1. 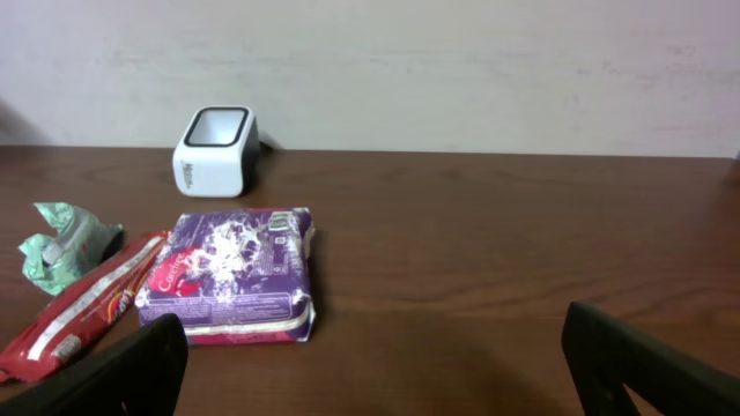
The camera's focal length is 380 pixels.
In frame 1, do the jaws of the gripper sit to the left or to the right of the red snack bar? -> right
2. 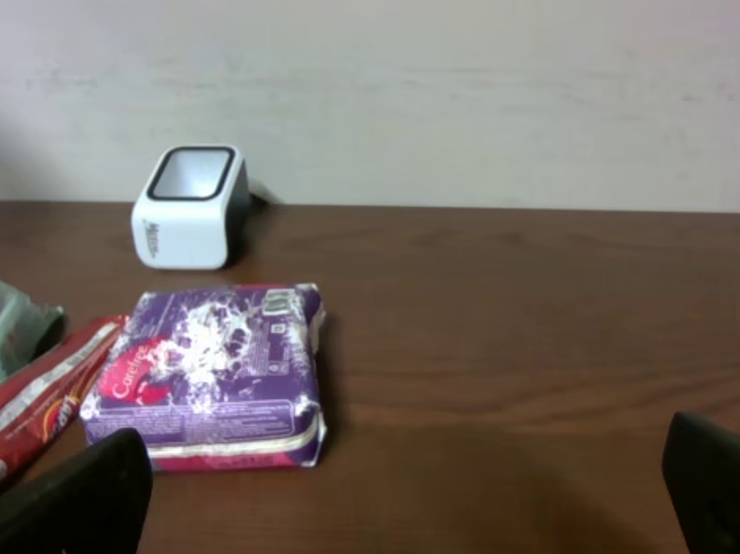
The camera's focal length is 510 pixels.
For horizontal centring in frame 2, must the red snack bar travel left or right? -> right
